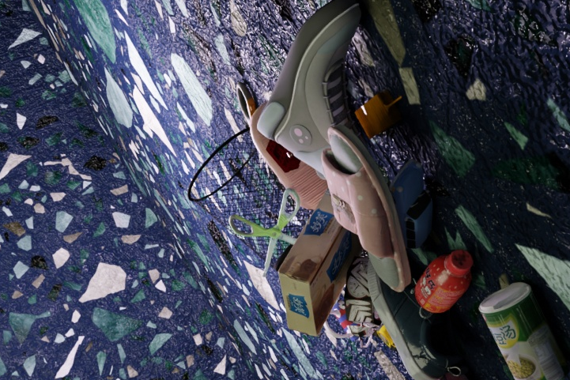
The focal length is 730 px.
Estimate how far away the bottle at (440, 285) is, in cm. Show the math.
Edge pixels: (468, 252), (422, 309)
Actual size parallel to the image plane ≈ 10.0 cm
Size in the image = √((468 - 422)² + (309 - 252)²) = 73 px
Depth = focal length × actual size / size in the image = 730 × 10.0 / 73 = 100.0 cm
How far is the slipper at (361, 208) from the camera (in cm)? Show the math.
Edge pixels: (329, 127), (403, 291)
Actual size parallel to the image plane ≈ 23.9 cm
Size in the image = √((403 - 329)² + (291 - 127)²) = 180 px
Depth = focal length × actual size / size in the image = 730 × 23.9 / 180 = 96.9 cm
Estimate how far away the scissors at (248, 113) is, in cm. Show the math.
Edge pixels: (240, 81), (267, 163)
Actual size parallel to the image plane ≈ 16.8 cm
Size in the image = √((267 - 240)² + (163 - 81)²) = 86 px
Depth = focal length × actual size / size in the image = 730 × 16.8 / 86 = 142.6 cm
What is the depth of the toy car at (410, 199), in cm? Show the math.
Edge pixels: (404, 165), (424, 242)
Actual size parallel to the image plane ≈ 10.8 cm
Size in the image = √((424 - 404)² + (242 - 165)²) = 80 px
Depth = focal length × actual size / size in the image = 730 × 10.8 / 80 = 98.6 cm
